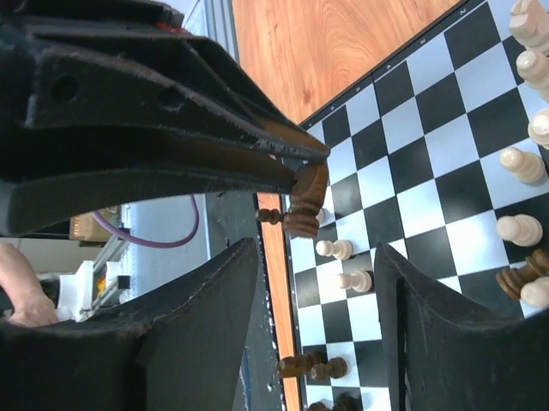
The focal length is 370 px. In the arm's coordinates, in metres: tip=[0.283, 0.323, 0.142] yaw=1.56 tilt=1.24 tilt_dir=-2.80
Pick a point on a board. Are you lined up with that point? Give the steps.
Board: at (417, 128)
Going straight down, the gripper lands at: (450, 258)
Error right in the image: about -0.017 m
Error up in the image: about 0.090 m
Image right, in the arm's axes = (cos(yaw), sin(yaw)) = (cos(1.56), sin(1.56)) = (0.011, 1.000)
Image up, in the arm's axes = (-sin(yaw), cos(yaw)) = (-1.000, 0.011)
Move = error right * image right + error up * image up = -0.017 * (0.011, 1.000) + 0.090 * (-1.000, 0.011) = (-0.090, -0.016) m
Target = tip + move = (0.283, 0.323) + (-0.090, -0.016) = (0.193, 0.307) m
Length of the move = sqrt((-0.090)^2 + (-0.016)^2) = 0.091 m
Lined up (within 0.02 m)? 0.091 >= 0.02, so no
